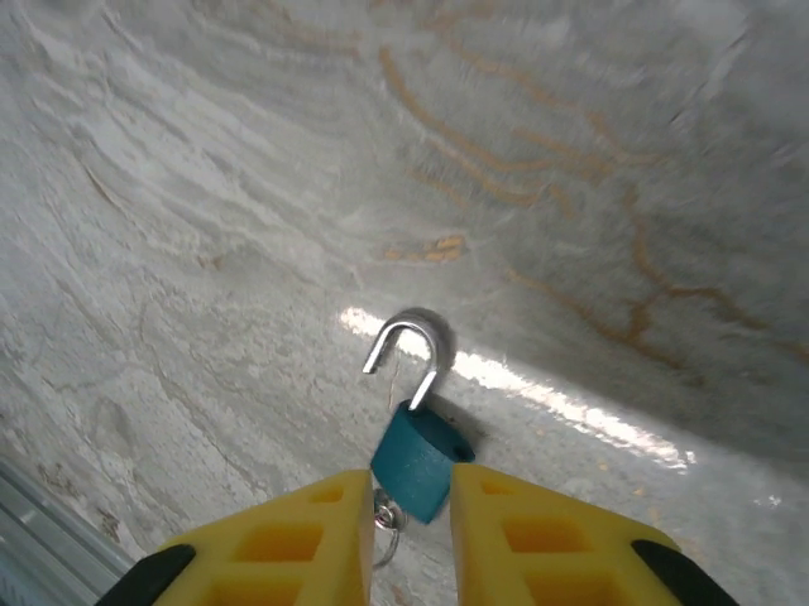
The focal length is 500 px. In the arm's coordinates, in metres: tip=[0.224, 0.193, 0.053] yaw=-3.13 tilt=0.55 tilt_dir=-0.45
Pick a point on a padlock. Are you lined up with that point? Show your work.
Padlock: pixel (420, 448)
Spot straight below the gripper: (487, 410)
Offset right in the image ≈ -0.014 m
Offset up in the image ≈ -0.009 m
Image right, in the arm's axes = (cos(yaw), sin(yaw)) = (cos(-3.13), sin(-3.13)) = (-1.000, -0.012)
Image up, in the arm's axes = (-sin(yaw), cos(yaw)) = (0.012, -1.000)
Move = offset right · image right + offset up · image up = -0.014 · (-1.000, -0.012) + (-0.009) · (0.012, -1.000) = (0.014, 0.009) m
Target = tip + move = (0.224, 0.193) + (0.014, 0.009) = (0.238, 0.202) m
Length of the move = √(0.014² + 0.009²) = 0.017 m
Lined up (within 0.02 m)? 0.017 < 0.02, so yes
